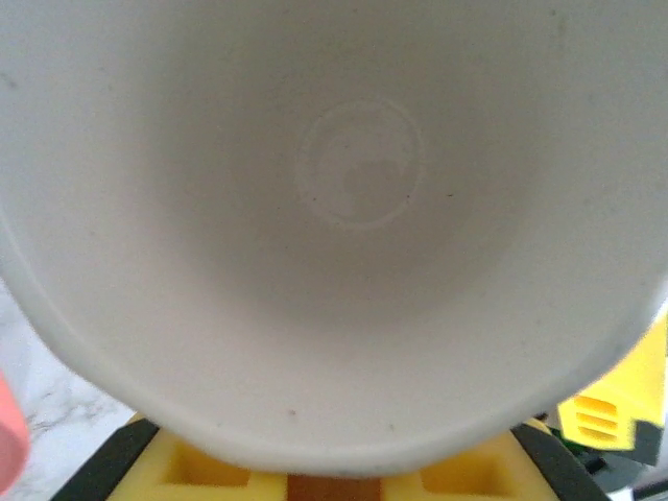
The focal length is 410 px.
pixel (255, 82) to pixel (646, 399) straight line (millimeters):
130
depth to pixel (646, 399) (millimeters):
104
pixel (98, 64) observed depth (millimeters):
70
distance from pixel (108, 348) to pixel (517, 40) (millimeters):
87
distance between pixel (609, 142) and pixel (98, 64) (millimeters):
85
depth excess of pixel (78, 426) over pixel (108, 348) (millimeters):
316
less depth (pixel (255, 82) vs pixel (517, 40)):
pixel (517, 40)
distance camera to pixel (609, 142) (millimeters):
62
